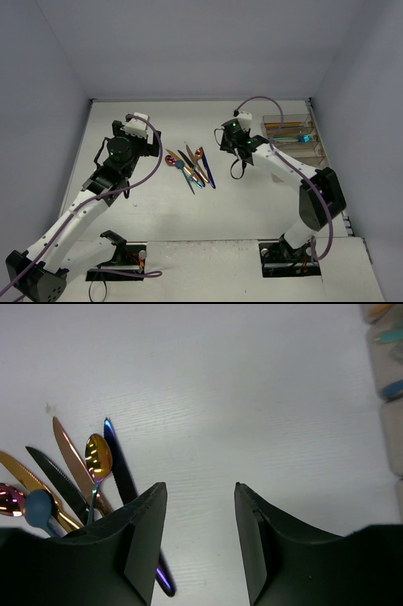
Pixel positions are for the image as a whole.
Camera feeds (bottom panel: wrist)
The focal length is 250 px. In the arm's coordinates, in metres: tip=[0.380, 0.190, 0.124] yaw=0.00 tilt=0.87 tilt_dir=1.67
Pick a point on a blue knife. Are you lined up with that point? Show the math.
Blue knife: at (119, 469)
Spot straight below the gripper: (215, 474)
Gap right in the picture ≈ -0.107 m
Gap up in the picture ≈ 0.005 m
Picture right, in the arm's axes = (cos(yaw), sin(yaw)) = (cos(0.00), sin(0.00)) = (1.000, 0.000)
Picture up, in the arm's axes = (-sin(yaw), cos(yaw)) = (0.000, 1.000)
Move = gap right × picture right + gap up × picture up = -0.107 × (1.000, 0.000) + 0.005 × (0.000, 1.000) = (-0.107, 0.005) m
New position = tip + move = (0.380, 0.190) + (-0.107, 0.005) = (0.273, 0.195) m
Distance to move = √((-0.107)² + 0.005²) = 0.107 m
Lined up (within 0.02 m)? 0.107 ≥ 0.02, so no
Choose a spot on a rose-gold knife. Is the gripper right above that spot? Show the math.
Rose-gold knife: at (70, 450)
Spot straight below the gripper: (215, 474)
Gap right in the picture ≈ -0.168 m
Gap up in the picture ≈ 0.028 m
Picture right, in the arm's axes = (cos(yaw), sin(yaw)) = (cos(0.00), sin(0.00)) = (1.000, 0.000)
Picture up, in the arm's axes = (-sin(yaw), cos(yaw)) = (0.000, 1.000)
Move = gap right × picture right + gap up × picture up = -0.168 × (1.000, 0.000) + 0.028 × (0.000, 1.000) = (-0.168, 0.028) m
New position = tip + move = (0.380, 0.190) + (-0.168, 0.028) = (0.212, 0.218) m
Distance to move = √((-0.168)² + 0.028²) = 0.170 m
Lined up (within 0.02 m)? 0.170 ≥ 0.02, so no
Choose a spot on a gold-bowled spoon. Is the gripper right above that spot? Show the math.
Gold-bowled spoon: at (99, 457)
Spot straight below the gripper: (215, 474)
Gap right in the picture ≈ -0.125 m
Gap up in the picture ≈ 0.019 m
Picture right, in the arm's axes = (cos(yaw), sin(yaw)) = (cos(0.00), sin(0.00)) = (1.000, 0.000)
Picture up, in the arm's axes = (-sin(yaw), cos(yaw)) = (0.000, 1.000)
Move = gap right × picture right + gap up × picture up = -0.125 × (1.000, 0.000) + 0.019 × (0.000, 1.000) = (-0.125, 0.019) m
New position = tip + move = (0.380, 0.190) + (-0.125, 0.019) = (0.255, 0.209) m
Distance to move = √((-0.125)² + 0.019²) = 0.126 m
Lined up (within 0.02 m)? 0.126 ≥ 0.02, so no
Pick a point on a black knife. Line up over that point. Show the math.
Black knife: at (55, 478)
Spot straight below the gripper: (215, 474)
Gap right in the picture ≈ -0.187 m
Gap up in the picture ≈ -0.005 m
Picture right, in the arm's axes = (cos(yaw), sin(yaw)) = (cos(0.00), sin(0.00)) = (1.000, 0.000)
Picture up, in the arm's axes = (-sin(yaw), cos(yaw)) = (0.000, 1.000)
Move = gap right × picture right + gap up × picture up = -0.187 × (1.000, 0.000) + (-0.005) × (0.000, 1.000) = (-0.187, -0.005) m
New position = tip + move = (0.380, 0.190) + (-0.187, -0.005) = (0.193, 0.185) m
Distance to move = √((-0.187)² + (-0.005)²) = 0.187 m
Lined up already (within 0.02 m)? 0.187 ≥ 0.02, so no
